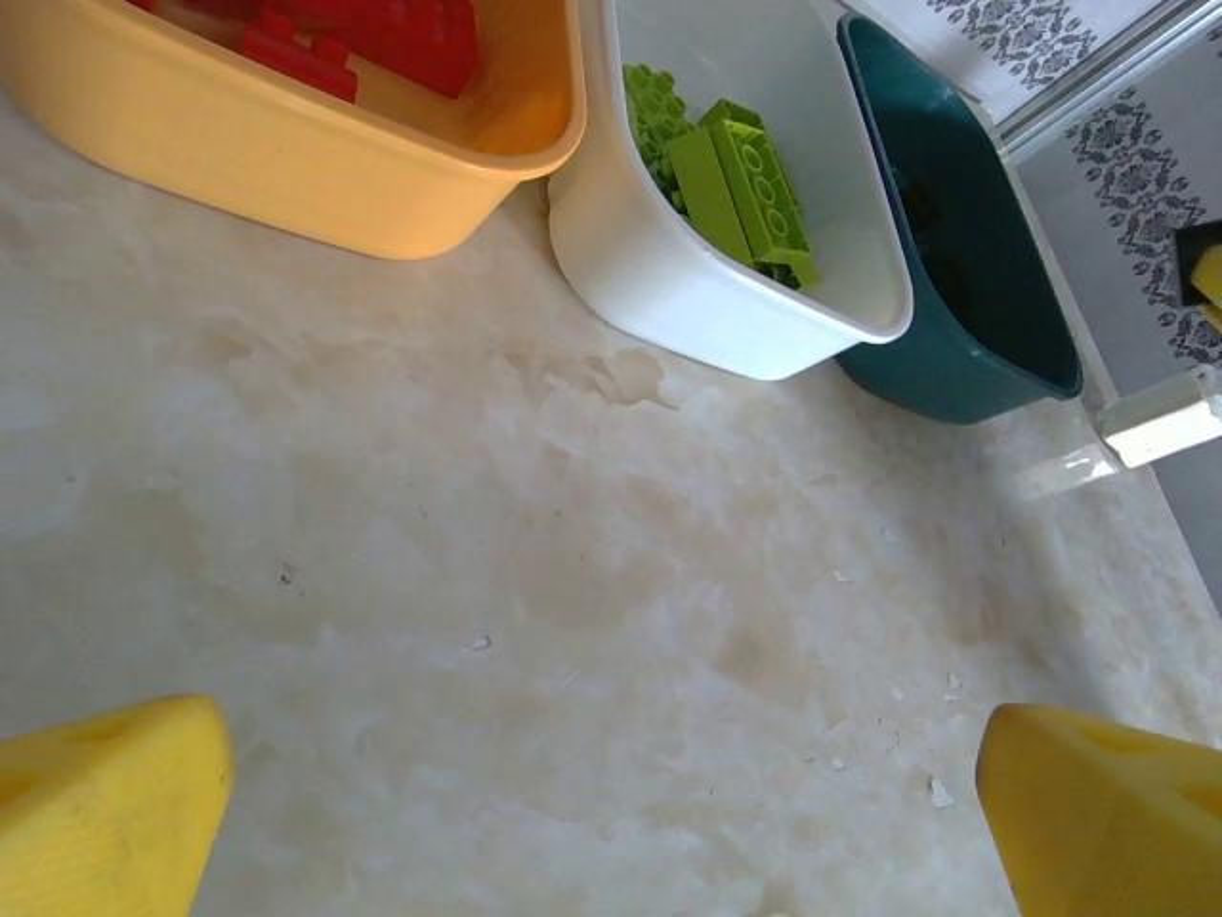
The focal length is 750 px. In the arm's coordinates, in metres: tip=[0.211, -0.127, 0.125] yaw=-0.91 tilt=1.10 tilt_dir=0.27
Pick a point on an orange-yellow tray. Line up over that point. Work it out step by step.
Orange-yellow tray: pixel (396, 172)
Going straight down, the gripper lands at: (312, 805)
Gap right in the picture ≈ -0.024 m, ignoring height (the point only appears right of the landing spot because of the viewpoint)
Gap up in the picture ≈ 0.149 m
Picture right, in the arm's axes = (cos(yaw), sin(yaw)) = (cos(-0.91), sin(-0.91)) = (0.614, -0.790)
Picture up, in the arm's axes = (-sin(yaw), cos(yaw)) = (0.790, 0.614)
Move = gap right × picture right + gap up × picture up = -0.024 × (0.614, -0.790) + 0.149 × (0.790, 0.614) = (0.103, 0.110) m
New position = tip + move = (0.211, -0.127) + (0.103, 0.110) = (0.314, -0.017) m
Distance to move = √(0.103² + 0.110²) = 0.151 m
Lined up before moving (within 0.02 m)? 0.151 ≥ 0.02, so no
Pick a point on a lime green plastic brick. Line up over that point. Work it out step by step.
Lime green plastic brick: pixel (770, 214)
Going straight down, the gripper lands at: (312, 805)
Gap right in the picture ≈ 0.136 m
Gap up in the picture ≈ 0.239 m
Picture right, in the arm's axes = (cos(yaw), sin(yaw)) = (cos(-0.91), sin(-0.91)) = (0.614, -0.790)
Picture up, in the arm's axes = (-sin(yaw), cos(yaw)) = (0.790, 0.614)
Move = gap right × picture right + gap up × picture up = 0.136 × (0.614, -0.790) + 0.239 × (0.790, 0.614) = (0.272, 0.039) m
New position = tip + move = (0.211, -0.127) + (0.272, 0.039) = (0.483, -0.088) m
Distance to move = √(0.272² + 0.039²) = 0.275 m
Lined up before moving (within 0.02 m)? 0.275 ≥ 0.02, so no
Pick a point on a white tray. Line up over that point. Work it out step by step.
White tray: pixel (642, 268)
Going straight down, the gripper lands at: (312, 805)
Gap right in the picture ≈ 0.068 m
Gap up in the picture ≈ 0.174 m
Picture right, in the arm's axes = (cos(yaw), sin(yaw)) = (cos(-0.91), sin(-0.91)) = (0.614, -0.790)
Picture up, in the arm's axes = (-sin(yaw), cos(yaw)) = (0.790, 0.614)
Move = gap right × picture right + gap up × picture up = 0.068 × (0.614, -0.790) + 0.174 × (0.790, 0.614) = (0.179, 0.053) m
New position = tip + move = (0.211, -0.127) + (0.179, 0.053) = (0.390, -0.074) m
Distance to move = √(0.179² + 0.053²) = 0.187 m
Lined up before moving (within 0.02 m)? 0.187 ≥ 0.02, so no
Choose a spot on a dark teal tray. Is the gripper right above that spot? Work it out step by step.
Dark teal tray: pixel (965, 352)
Going straight down, the gripper lands at: (312, 805)
Gap right in the picture ≈ 0.243 m
Gap up in the picture ≈ 0.201 m
Picture right, in the arm's axes = (cos(yaw), sin(yaw)) = (cos(-0.91), sin(-0.91)) = (0.614, -0.790)
Picture up, in the arm's axes = (-sin(yaw), cos(yaw)) = (0.790, 0.614)
Move = gap right × picture right + gap up × picture up = 0.243 × (0.614, -0.790) + 0.201 × (0.790, 0.614) = (0.308, -0.069) m
New position = tip + move = (0.211, -0.127) + (0.308, -0.069) = (0.519, -0.196) m
Distance to move = √(0.308² + (-0.069)²) = 0.316 m
Lined up (within 0.02 m)? 0.316 ≥ 0.02, so no
